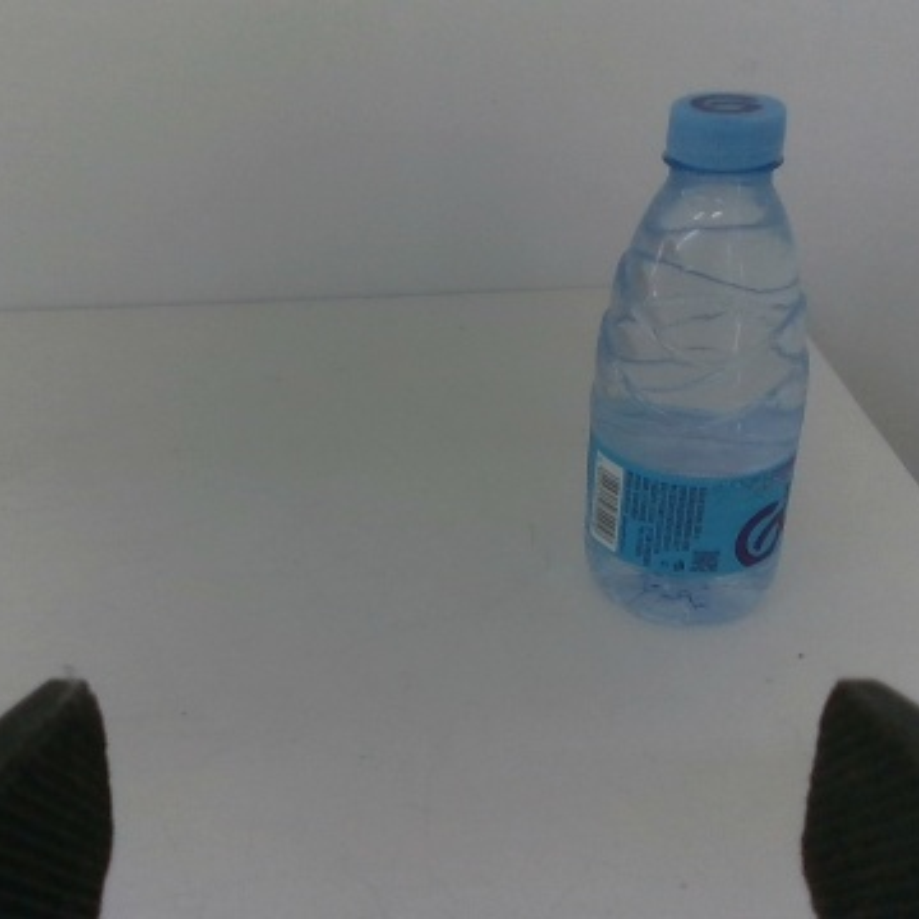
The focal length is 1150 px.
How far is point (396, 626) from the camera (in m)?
0.398
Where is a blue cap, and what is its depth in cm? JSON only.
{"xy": [723, 139], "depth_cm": 30.9}
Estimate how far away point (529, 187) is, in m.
0.605
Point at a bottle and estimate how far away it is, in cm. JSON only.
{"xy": [700, 335], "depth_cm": 33.7}
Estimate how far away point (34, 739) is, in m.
0.100
